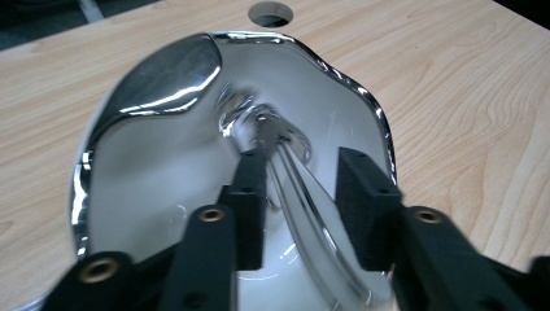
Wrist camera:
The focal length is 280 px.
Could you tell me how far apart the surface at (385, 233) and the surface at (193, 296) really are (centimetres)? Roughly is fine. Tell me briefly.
Approximately 5 centimetres.
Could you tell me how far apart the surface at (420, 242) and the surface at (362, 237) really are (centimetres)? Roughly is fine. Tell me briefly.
Approximately 2 centimetres.
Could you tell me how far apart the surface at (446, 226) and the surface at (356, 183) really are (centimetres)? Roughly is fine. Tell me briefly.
Approximately 3 centimetres.
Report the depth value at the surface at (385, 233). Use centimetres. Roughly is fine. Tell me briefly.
Roughly 8 centimetres from the viewpoint.
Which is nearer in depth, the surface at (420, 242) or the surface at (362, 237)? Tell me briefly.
The surface at (420, 242), by the look of it.
